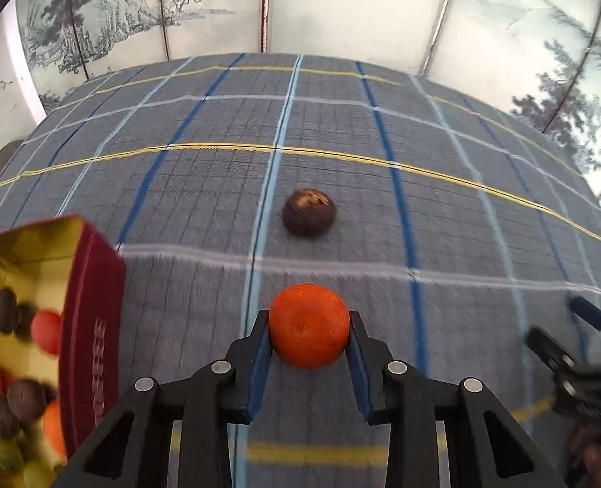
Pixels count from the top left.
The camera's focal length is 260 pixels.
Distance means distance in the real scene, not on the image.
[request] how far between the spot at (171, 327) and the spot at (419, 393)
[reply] roughly 5 in
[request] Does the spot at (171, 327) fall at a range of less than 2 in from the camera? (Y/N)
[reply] N
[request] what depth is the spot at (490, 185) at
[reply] roughly 9 in
